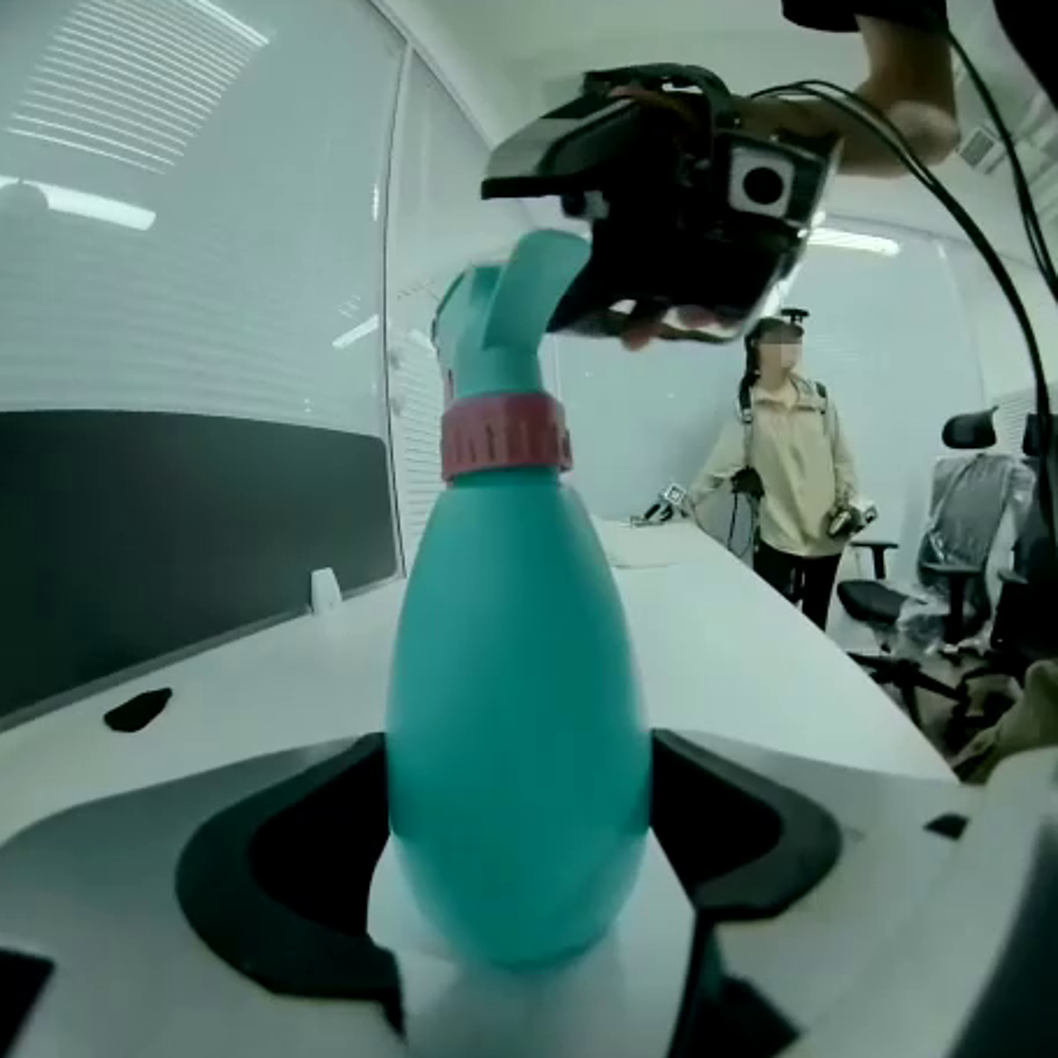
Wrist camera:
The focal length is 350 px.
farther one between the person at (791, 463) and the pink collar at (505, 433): The person.
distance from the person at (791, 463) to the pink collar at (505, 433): 57.1 inches.
